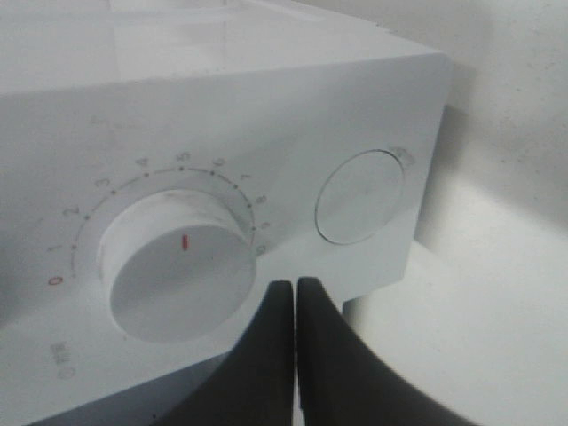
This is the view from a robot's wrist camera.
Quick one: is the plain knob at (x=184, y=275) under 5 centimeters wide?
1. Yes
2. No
1
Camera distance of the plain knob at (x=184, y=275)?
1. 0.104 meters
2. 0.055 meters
1
